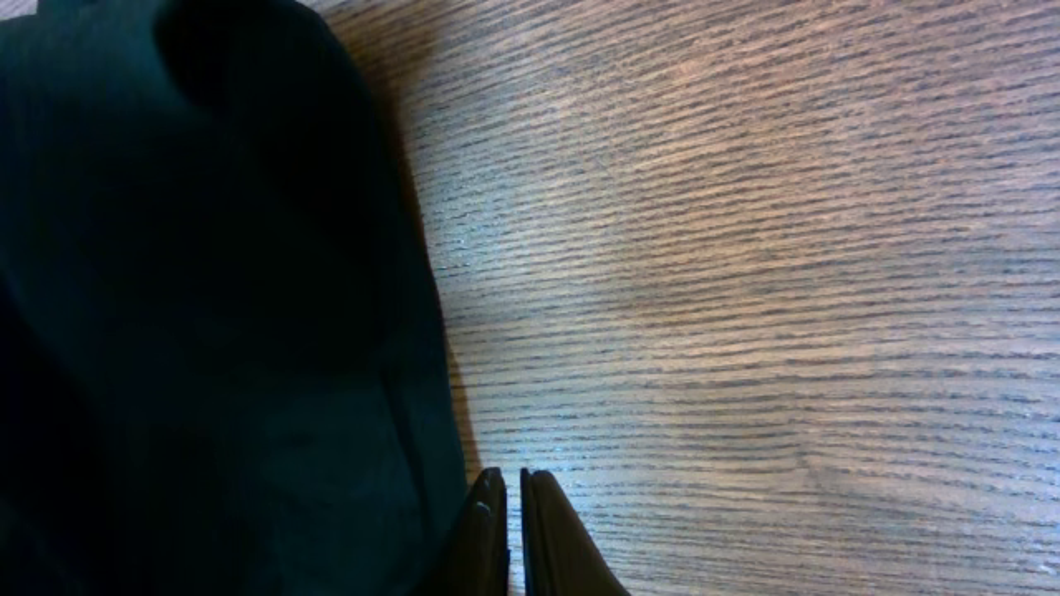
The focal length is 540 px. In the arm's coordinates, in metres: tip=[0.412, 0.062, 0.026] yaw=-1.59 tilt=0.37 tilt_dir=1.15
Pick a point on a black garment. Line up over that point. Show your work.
Black garment: at (234, 462)
Spot straight below the gripper: (578, 400)
Error right in the image ≈ -0.108 m
Error up in the image ≈ -0.038 m
Image right, in the arm's axes = (cos(yaw), sin(yaw)) = (cos(-1.59), sin(-1.59)) = (-0.019, -1.000)
Image up, in the arm's axes = (-sin(yaw), cos(yaw)) = (1.000, -0.019)
Move = error right × image right + error up × image up = -0.108 × (-0.019, -1.000) + (-0.038) × (1.000, -0.019) = (-0.036, 0.109) m
Target = tip + move = (0.412, 0.062) + (-0.036, 0.109) = (0.376, 0.171) m
Distance to move = √((-0.036)² + 0.109²) = 0.115 m
Lined up already (within 0.02 m)? 0.115 ≥ 0.02, so no
